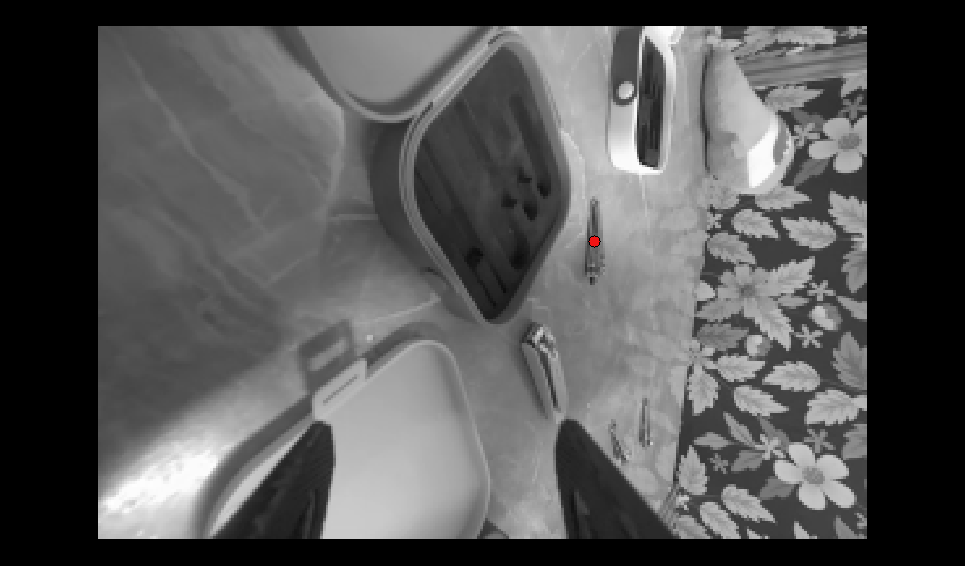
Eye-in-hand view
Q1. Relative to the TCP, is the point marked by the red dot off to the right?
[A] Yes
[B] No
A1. A

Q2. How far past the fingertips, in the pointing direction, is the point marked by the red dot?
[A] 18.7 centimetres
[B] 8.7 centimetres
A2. A

